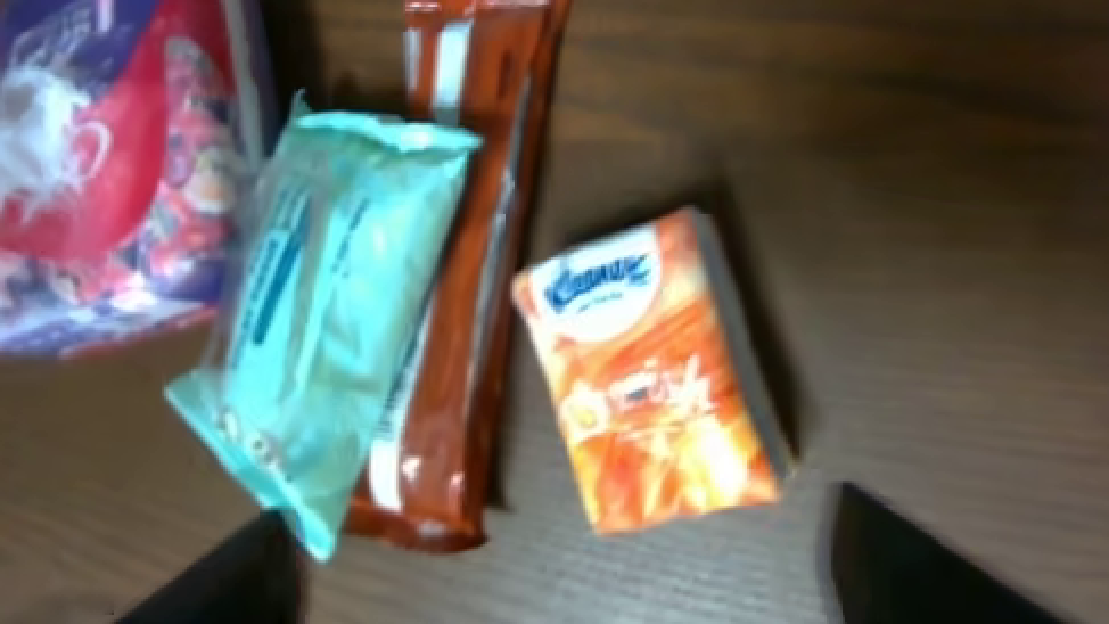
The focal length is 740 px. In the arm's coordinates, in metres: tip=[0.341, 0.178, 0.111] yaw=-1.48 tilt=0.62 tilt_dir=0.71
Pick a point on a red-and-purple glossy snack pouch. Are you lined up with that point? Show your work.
Red-and-purple glossy snack pouch: pixel (74, 158)
Going straight down, the gripper lands at: (690, 460)
Gap right in the picture ≈ -0.178 m
Gap up in the picture ≈ 0.083 m
Picture right, in the arm's axes = (cos(yaw), sin(yaw)) = (cos(-1.48), sin(-1.48)) = (0.091, -0.996)
Picture up, in the arm's axes = (-sin(yaw), cos(yaw)) = (0.996, 0.091)
Move = gap right × picture right + gap up × picture up = -0.178 × (0.091, -0.996) + 0.083 × (0.996, 0.091) = (0.066, 0.185) m
New position = tip + move = (0.341, 0.178) + (0.066, 0.185) = (0.407, 0.363) m
Distance to move = √(0.066² + 0.185²) = 0.196 m
Lined up (within 0.02 m)? 0.196 ≥ 0.02, so no
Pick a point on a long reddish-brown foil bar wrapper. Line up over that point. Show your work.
Long reddish-brown foil bar wrapper: pixel (504, 158)
Going straight down, the gripper lands at: (690, 460)
Gap right in the picture ≈ -0.054 m
Gap up in the picture ≈ 0.081 m
Picture right, in the arm's axes = (cos(yaw), sin(yaw)) = (cos(-1.48), sin(-1.48)) = (0.091, -0.996)
Picture up, in the arm's axes = (-sin(yaw), cos(yaw)) = (0.996, 0.091)
Move = gap right × picture right + gap up × picture up = -0.054 × (0.091, -0.996) + 0.081 × (0.996, 0.091) = (0.076, 0.061) m
New position = tip + move = (0.341, 0.178) + (0.076, 0.061) = (0.417, 0.239) m
Distance to move = √(0.076² + 0.061²) = 0.097 m
Lined up before the move (within 0.02 m)? 0.097 ≥ 0.02, so no
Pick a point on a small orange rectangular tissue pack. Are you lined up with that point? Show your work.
Small orange rectangular tissue pack: pixel (654, 399)
Going straight down, the gripper lands at: (690, 460)
Gap right in the picture ≈ -0.008 m
Gap up in the picture ≈ 0.015 m
Picture right, in the arm's axes = (cos(yaw), sin(yaw)) = (cos(-1.48), sin(-1.48)) = (0.091, -0.996)
Picture up, in the arm's axes = (-sin(yaw), cos(yaw)) = (0.996, 0.091)
Move = gap right × picture right + gap up × picture up = -0.008 × (0.091, -0.996) + 0.015 × (0.996, 0.091) = (0.014, 0.009) m
New position = tip + move = (0.341, 0.178) + (0.014, 0.009) = (0.355, 0.187) m
Distance to move = √(0.014² + 0.009²) = 0.017 m
Lined up (within 0.02 m)? 0.017 < 0.02, so yes
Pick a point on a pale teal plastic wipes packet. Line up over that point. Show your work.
Pale teal plastic wipes packet: pixel (326, 308)
Going straight down, the gripper lands at: (690, 460)
Gap right in the picture ≈ -0.094 m
Gap up in the picture ≈ 0.037 m
Picture right, in the arm's axes = (cos(yaw), sin(yaw)) = (cos(-1.48), sin(-1.48)) = (0.091, -0.996)
Picture up, in the arm's axes = (-sin(yaw), cos(yaw)) = (0.996, 0.091)
Move = gap right × picture right + gap up × picture up = -0.094 × (0.091, -0.996) + 0.037 × (0.996, 0.091) = (0.028, 0.097) m
New position = tip + move = (0.341, 0.178) + (0.028, 0.097) = (0.369, 0.275) m
Distance to move = √(0.028² + 0.097²) = 0.101 m
Lined up before the move (within 0.02 m)? 0.101 ≥ 0.02, so no
